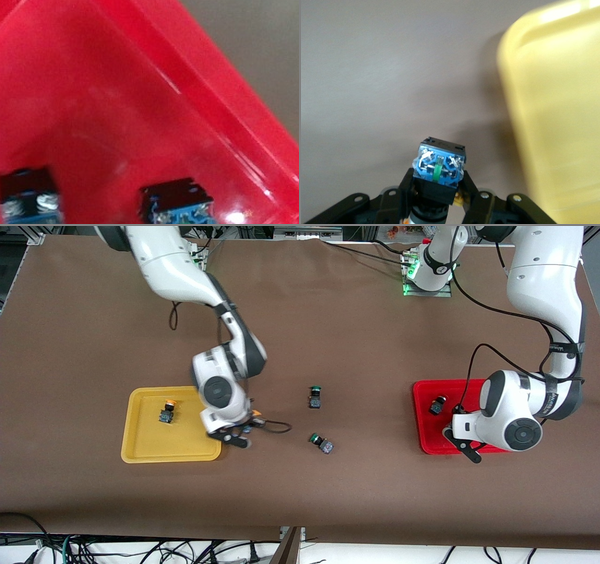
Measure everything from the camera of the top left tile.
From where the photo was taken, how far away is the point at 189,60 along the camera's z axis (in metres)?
0.19

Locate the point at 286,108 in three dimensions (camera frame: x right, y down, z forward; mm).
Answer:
(74, -1, 250)

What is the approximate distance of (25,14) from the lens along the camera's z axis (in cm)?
19.3

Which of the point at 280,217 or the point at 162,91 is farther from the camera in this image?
the point at 280,217

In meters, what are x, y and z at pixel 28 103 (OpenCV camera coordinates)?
(-0.061, -0.005, 0.206)

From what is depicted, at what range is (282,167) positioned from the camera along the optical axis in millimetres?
228

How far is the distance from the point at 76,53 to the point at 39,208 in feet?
0.25

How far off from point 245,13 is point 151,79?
0.186 ft

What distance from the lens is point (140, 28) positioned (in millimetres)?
199

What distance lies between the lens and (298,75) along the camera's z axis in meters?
0.25

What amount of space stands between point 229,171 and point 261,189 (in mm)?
25

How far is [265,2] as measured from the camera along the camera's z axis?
0.23 meters

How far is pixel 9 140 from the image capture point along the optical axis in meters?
0.21

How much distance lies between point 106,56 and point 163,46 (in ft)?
0.10

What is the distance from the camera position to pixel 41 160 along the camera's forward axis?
0.22 metres

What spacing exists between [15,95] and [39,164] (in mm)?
40

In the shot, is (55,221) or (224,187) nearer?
(55,221)

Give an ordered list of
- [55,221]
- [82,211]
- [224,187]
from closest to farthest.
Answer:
[55,221]
[82,211]
[224,187]

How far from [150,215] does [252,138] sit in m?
0.06

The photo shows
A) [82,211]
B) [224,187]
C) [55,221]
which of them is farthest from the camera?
[224,187]

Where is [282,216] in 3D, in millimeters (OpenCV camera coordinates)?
(81, 65, 271)

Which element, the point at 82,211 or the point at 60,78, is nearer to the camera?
the point at 60,78

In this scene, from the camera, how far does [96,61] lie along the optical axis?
0.21 metres
